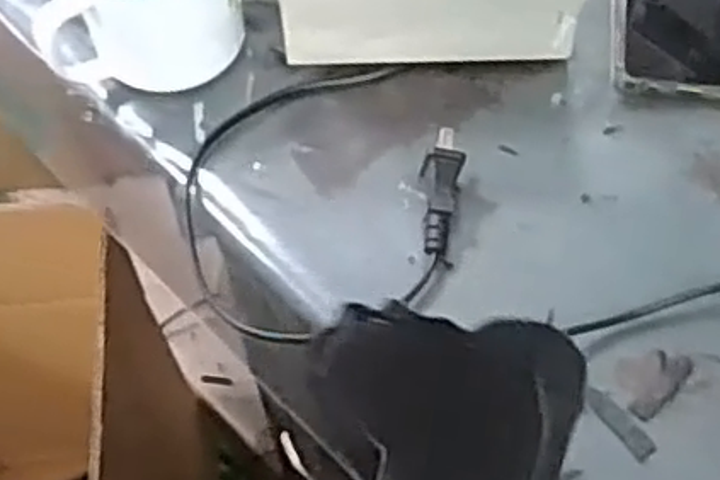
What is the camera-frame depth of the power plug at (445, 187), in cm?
50.5
